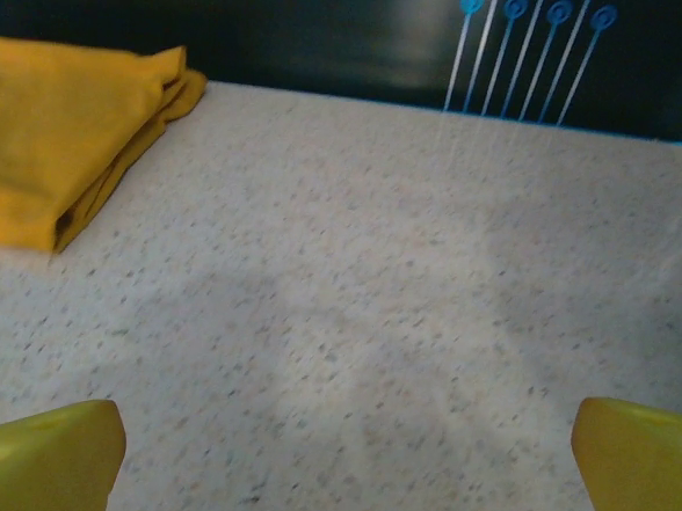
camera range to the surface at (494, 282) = 26cm
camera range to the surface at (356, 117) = 39cm
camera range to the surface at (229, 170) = 32cm
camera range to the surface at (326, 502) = 17cm
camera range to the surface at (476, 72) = 42cm
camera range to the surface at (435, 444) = 19cm
